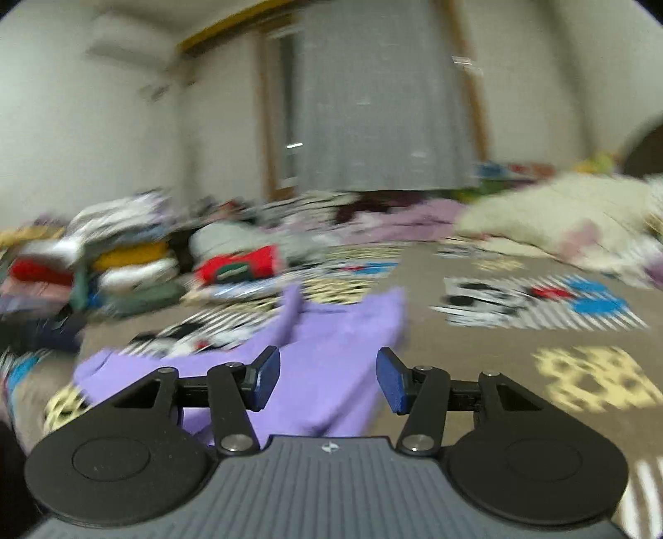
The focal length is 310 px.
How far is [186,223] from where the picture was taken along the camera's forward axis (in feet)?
6.623

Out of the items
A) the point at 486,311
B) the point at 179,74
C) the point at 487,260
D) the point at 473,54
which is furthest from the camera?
the point at 179,74

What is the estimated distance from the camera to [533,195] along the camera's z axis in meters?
0.878

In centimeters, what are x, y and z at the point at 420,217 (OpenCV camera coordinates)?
(45.1, -30.4, 142.8)

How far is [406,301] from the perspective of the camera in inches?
22.04

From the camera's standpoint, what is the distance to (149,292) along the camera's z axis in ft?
2.139

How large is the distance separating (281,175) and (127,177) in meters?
1.138

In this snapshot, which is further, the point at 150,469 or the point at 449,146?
the point at 449,146

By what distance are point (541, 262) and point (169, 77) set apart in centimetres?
287.6

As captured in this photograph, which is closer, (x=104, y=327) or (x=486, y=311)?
(x=486, y=311)

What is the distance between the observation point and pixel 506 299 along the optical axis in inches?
19.37

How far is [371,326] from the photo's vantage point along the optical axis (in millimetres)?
402

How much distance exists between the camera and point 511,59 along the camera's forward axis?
1.329 meters

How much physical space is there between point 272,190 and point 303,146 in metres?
0.420

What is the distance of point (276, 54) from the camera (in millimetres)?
1898

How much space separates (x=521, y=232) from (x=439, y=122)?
1012 millimetres

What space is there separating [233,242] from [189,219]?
4.276 feet

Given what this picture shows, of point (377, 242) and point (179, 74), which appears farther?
point (179, 74)

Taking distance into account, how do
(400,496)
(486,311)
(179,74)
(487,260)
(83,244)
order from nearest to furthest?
(400,496)
(486,311)
(83,244)
(487,260)
(179,74)

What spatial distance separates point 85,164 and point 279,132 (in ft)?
4.593

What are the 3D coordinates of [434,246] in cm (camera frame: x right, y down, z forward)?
(42.6, -13.4, 117.3)

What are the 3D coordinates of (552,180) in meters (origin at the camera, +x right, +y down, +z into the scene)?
(0.848, -0.376, 0.892)

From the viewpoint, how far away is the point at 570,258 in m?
0.650
